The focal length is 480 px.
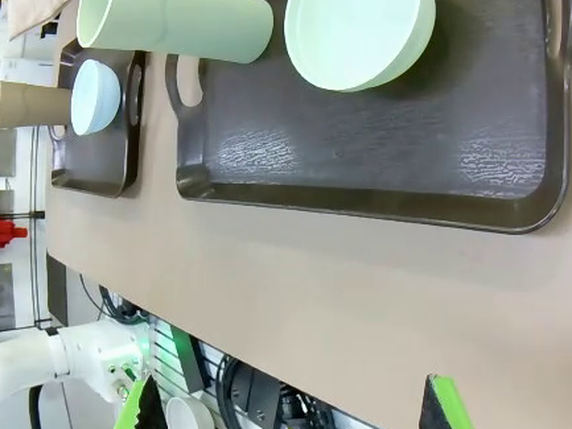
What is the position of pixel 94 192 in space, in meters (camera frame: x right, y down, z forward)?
(-0.297, -0.039, 0.708)

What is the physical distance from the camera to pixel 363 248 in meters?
0.358

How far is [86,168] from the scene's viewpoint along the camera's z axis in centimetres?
79.5

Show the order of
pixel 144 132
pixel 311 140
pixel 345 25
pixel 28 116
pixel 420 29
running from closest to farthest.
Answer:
pixel 420 29, pixel 345 25, pixel 311 140, pixel 144 132, pixel 28 116

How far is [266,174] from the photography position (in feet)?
1.425

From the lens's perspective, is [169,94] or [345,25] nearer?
[345,25]

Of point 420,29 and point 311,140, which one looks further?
point 311,140

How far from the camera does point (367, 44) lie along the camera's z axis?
322mm

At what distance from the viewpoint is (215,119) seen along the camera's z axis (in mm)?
492

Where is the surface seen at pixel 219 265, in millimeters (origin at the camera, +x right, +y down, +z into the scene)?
(-69, 53, 497)

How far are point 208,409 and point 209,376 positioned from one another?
59mm

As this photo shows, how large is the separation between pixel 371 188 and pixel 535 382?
17.7cm

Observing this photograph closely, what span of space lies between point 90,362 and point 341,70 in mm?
828

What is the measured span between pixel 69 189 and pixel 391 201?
2.192ft

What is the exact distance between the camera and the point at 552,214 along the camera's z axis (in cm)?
22.6

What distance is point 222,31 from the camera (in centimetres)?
38.8

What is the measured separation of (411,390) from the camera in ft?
1.059

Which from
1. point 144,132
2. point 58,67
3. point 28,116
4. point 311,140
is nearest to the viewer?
point 311,140

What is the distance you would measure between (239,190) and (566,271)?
0.965 ft

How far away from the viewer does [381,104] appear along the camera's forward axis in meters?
0.338

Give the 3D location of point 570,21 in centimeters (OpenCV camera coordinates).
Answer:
(14.6, -10.3, 20.5)

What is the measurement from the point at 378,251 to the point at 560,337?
14.6 cm

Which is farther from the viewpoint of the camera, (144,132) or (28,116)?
(28,116)
